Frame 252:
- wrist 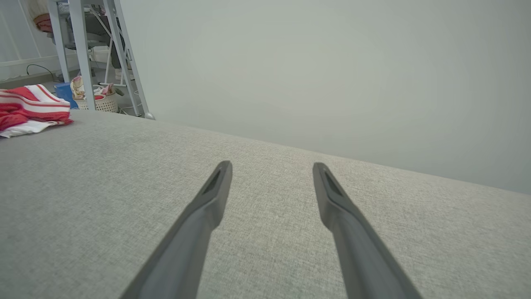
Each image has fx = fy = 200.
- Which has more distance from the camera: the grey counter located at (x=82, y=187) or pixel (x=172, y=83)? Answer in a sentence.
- For pixel (x=172, y=83) versus the grey counter located at (x=82, y=187), the deeper object is pixel (x=172, y=83).
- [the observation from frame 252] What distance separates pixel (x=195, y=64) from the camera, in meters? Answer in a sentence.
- Pixel (x=195, y=64) lies at roughly 0.548 m from the camera.
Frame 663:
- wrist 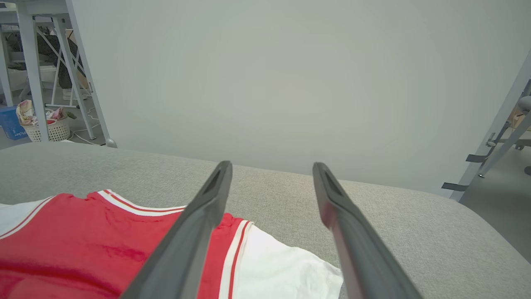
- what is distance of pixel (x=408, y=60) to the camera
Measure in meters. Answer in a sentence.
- The distance between the lens and pixel (x=408, y=60) is 0.450 m.
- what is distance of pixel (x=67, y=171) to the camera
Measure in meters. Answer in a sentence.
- Pixel (x=67, y=171) sits 0.362 m from the camera.
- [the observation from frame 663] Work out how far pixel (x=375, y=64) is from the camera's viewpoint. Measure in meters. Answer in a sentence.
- Relative to the camera, pixel (x=375, y=64) sits at a depth of 0.467 m.
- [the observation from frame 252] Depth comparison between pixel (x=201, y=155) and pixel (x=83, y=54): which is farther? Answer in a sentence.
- Between pixel (x=201, y=155) and pixel (x=83, y=54), the more distant from the lens is pixel (x=83, y=54).
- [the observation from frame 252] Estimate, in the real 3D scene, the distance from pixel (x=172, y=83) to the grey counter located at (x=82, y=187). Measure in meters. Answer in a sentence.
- The Euclidean distance from pixel (x=172, y=83) to the grey counter located at (x=82, y=187) measures 0.486 m.
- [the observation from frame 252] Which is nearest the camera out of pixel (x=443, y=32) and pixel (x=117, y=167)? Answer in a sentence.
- When pixel (x=443, y=32) and pixel (x=117, y=167) are compared by distance to the camera, the closer is pixel (x=117, y=167).
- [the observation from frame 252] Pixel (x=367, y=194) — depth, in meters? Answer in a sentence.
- Pixel (x=367, y=194) is at a depth of 0.215 m.
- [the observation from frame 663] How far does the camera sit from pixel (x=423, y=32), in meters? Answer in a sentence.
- From where the picture was taken, pixel (x=423, y=32) is about 0.421 m away.
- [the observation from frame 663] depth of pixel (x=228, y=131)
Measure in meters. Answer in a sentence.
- Pixel (x=228, y=131) is at a depth of 0.633 m.
